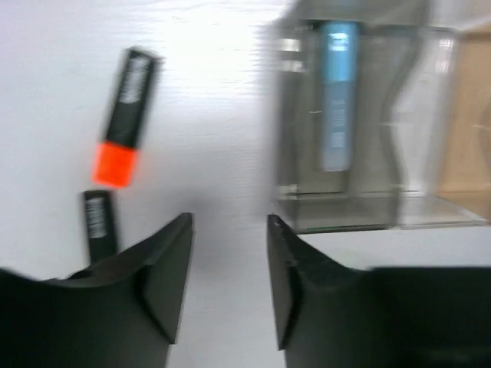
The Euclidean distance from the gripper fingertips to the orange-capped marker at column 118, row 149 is 12 cm.
